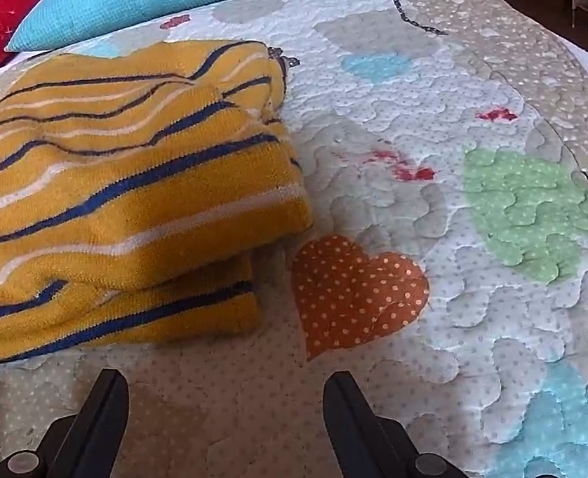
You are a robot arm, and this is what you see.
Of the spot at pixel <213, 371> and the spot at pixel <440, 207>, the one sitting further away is the spot at pixel <440, 207>.
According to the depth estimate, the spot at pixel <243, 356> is 15.7 cm from the camera.
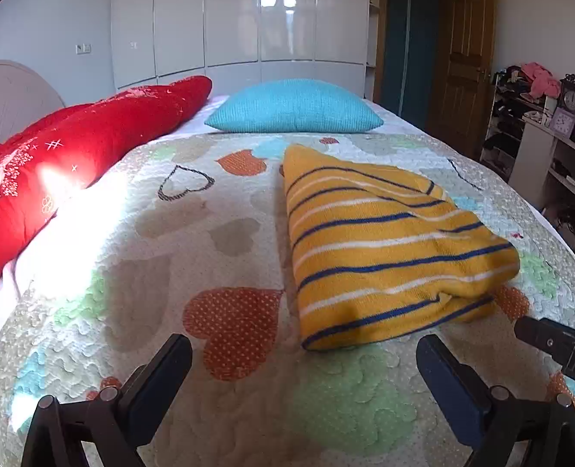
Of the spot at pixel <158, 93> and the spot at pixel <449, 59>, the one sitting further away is the spot at pixel <449, 59>.
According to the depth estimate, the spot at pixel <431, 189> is 29.3 cm from the camera.
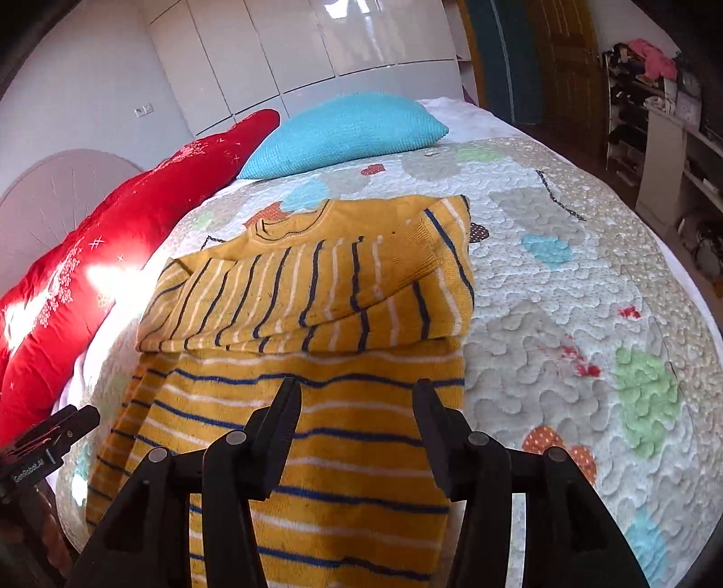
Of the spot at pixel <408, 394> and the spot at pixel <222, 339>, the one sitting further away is the spot at pixel <222, 339>.
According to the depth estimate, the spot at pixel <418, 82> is 138.0 cm from the camera.
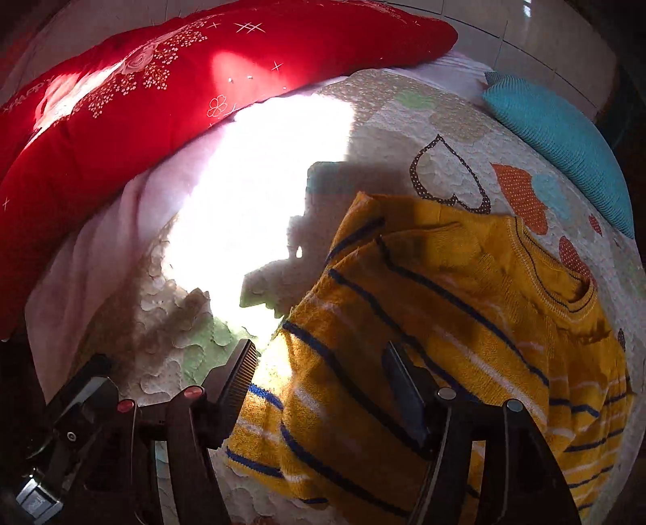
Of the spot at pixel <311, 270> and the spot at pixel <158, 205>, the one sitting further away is the spot at pixel <158, 205>.
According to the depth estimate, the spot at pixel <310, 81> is 30.2 cm from the camera.
